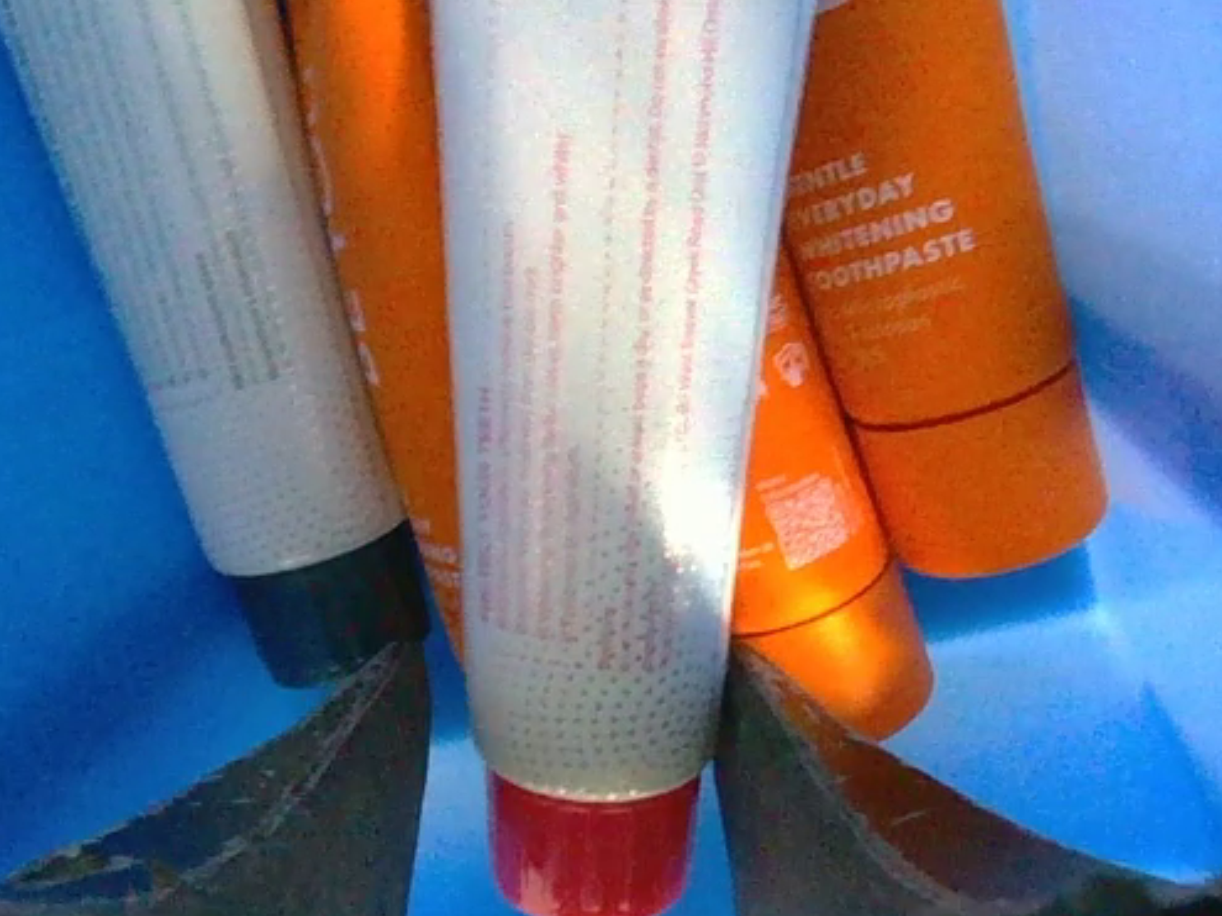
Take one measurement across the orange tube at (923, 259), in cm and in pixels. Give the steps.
True size ≈ 2.8 cm
Edges: (803, 285), (1047, 234)
Apparent size = √((1047 − 803)² + (285 − 234)²) = 249 px
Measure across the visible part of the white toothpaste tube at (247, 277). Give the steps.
True size ≈ 3.0 cm
Edges: (123, 326), (327, 247)
Apparent size = √((327 − 123)² + (326 − 247)²) = 219 px
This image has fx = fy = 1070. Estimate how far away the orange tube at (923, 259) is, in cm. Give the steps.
Distance = focal length × true size ÷ apparent size = 1070 × 2.8 ÷ 249 = 12.0 cm
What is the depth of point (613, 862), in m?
0.13
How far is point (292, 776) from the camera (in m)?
0.10
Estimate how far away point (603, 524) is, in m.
0.11
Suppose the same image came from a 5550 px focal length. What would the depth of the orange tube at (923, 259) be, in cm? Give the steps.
Distance = focal length × true size ÷ apparent size = 5550 × 2.8 ÷ 249 = 62.4 cm
